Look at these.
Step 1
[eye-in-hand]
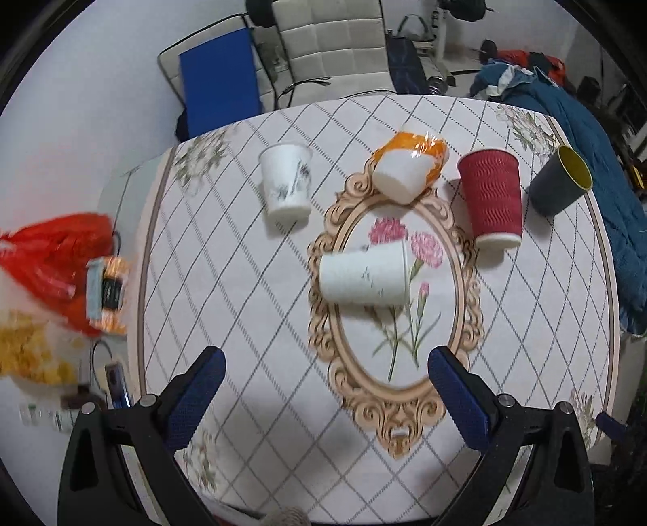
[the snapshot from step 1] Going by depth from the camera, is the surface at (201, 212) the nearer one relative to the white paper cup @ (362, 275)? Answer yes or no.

no

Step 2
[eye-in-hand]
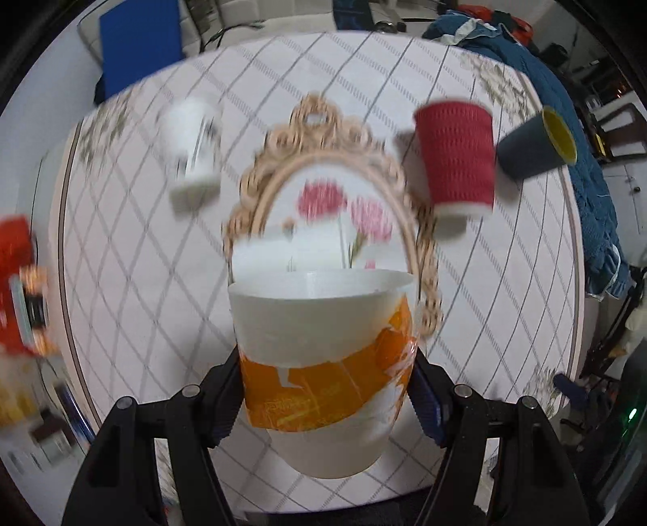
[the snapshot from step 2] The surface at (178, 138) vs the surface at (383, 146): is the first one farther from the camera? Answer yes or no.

no

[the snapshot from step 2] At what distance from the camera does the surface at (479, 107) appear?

157 mm

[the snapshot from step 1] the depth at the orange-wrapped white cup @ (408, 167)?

243 mm

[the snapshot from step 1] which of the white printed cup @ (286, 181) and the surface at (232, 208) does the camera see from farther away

the surface at (232, 208)

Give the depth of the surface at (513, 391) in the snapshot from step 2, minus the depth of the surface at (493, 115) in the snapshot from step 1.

-55 mm

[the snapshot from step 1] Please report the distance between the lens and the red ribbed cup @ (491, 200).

219 mm

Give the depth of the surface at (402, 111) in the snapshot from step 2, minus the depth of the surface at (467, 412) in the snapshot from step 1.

165 mm

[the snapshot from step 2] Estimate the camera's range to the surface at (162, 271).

225 mm

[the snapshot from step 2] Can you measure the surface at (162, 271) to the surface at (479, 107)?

357 mm

